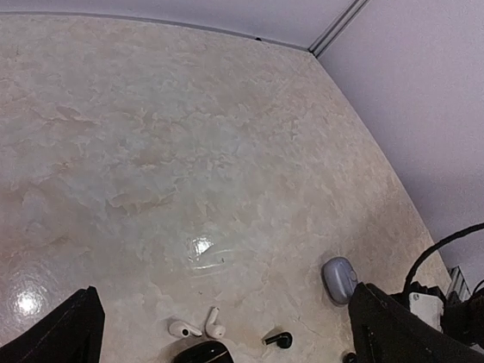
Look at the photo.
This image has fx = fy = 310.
Prompt: need to line the fingers up with the white earbud at (179, 328), which way, left or right?
Response: Left.

Prompt: Does the robot need to move its hand up or down, as its camera sees things, to point at the white earbud at (179, 328)?
Response: Down.

